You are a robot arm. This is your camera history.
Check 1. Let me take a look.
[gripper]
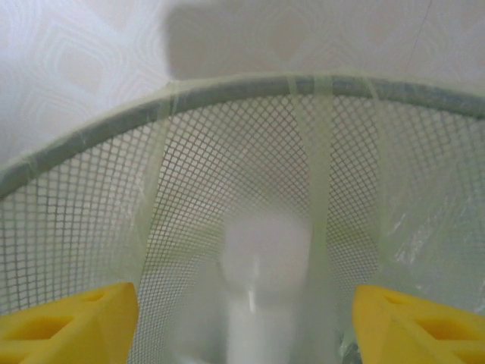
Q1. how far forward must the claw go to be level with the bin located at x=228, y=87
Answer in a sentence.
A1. For the fingertips to be even with the bin located at x=228, y=87, the arm must advance 5.9 cm.

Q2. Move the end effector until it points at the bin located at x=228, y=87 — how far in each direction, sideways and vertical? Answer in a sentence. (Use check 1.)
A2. The horizontal and vertical correction to target the bin located at x=228, y=87 is 0.7 cm to the left and 5.7 cm up.

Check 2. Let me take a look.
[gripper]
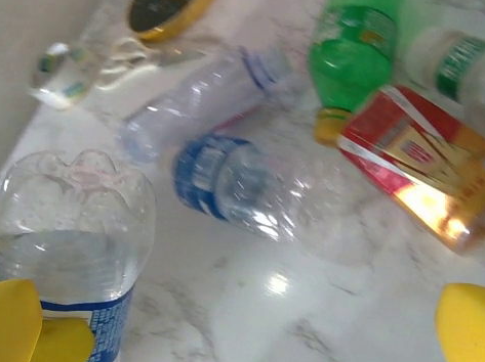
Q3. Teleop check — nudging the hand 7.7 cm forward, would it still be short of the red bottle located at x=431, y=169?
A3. Yes.

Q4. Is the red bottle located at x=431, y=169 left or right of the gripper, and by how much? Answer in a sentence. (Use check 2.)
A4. The side offset from the fingertips to the red bottle located at x=431, y=169 works out to 10.0 cm to the right.

